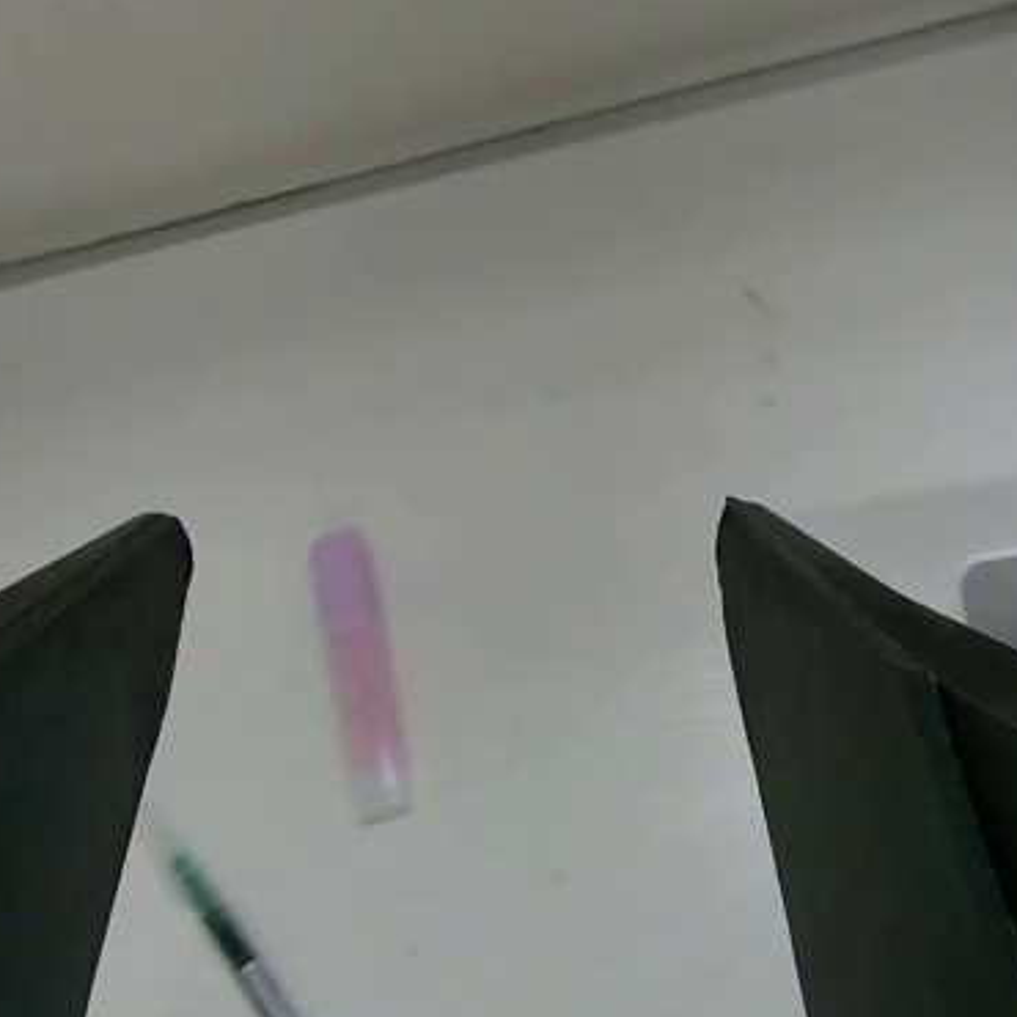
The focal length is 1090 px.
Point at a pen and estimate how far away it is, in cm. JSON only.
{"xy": [243, 960], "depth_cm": 40.3}
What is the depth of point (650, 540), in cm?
43.9
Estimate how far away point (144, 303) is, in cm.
60.1
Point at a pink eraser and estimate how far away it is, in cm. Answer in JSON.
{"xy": [347, 589], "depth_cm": 45.8}
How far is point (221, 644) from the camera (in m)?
0.477
